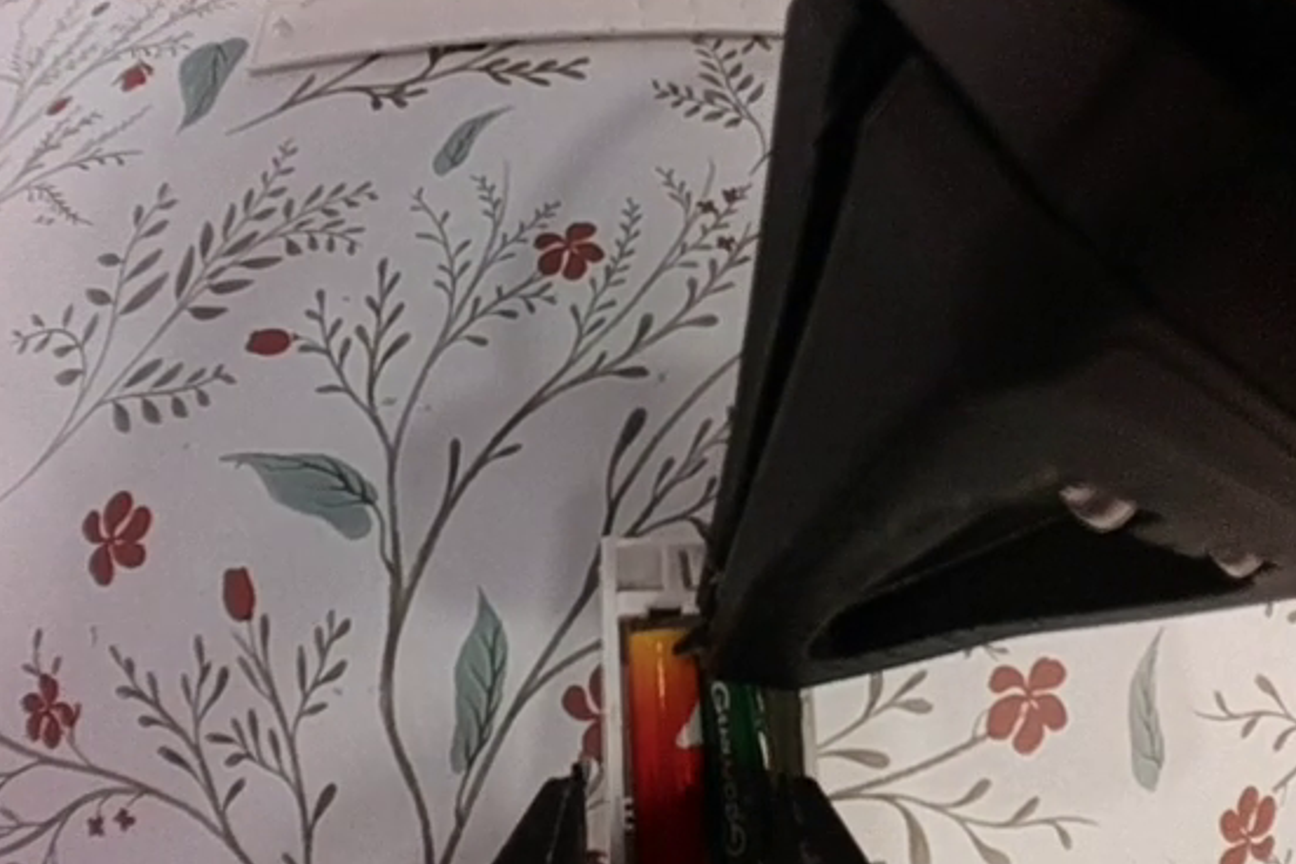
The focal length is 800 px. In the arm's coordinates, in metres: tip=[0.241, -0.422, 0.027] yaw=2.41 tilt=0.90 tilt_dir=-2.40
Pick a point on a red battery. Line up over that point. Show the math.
Red battery: at (667, 757)
Where the gripper would land: (680, 809)
Error right in the picture ≈ -0.002 m
Error up in the picture ≈ 0.008 m
Picture right, in the arm's axes = (cos(yaw), sin(yaw)) = (cos(2.41), sin(2.41)) = (-0.744, 0.668)
Picture up, in the arm's axes = (-sin(yaw), cos(yaw)) = (-0.668, -0.744)
Move = error right · picture right + error up · picture up = -0.002 · (-0.744, 0.668) + 0.008 · (-0.668, -0.744) = (-0.004, -0.007) m
Target = tip + move = (0.241, -0.422) + (-0.004, -0.007) = (0.237, -0.429) m
Length of the move = √((-0.004)² + (-0.007)²) = 0.008 m
Already lined up (within 0.02 m)? 0.008 < 0.02, so yes
